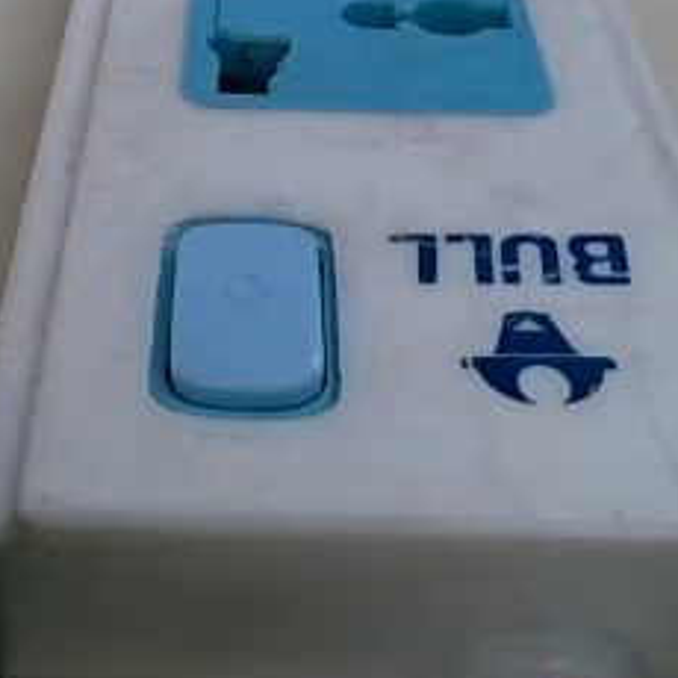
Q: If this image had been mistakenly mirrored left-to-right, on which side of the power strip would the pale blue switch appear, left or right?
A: right
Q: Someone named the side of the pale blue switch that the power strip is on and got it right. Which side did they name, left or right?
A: right
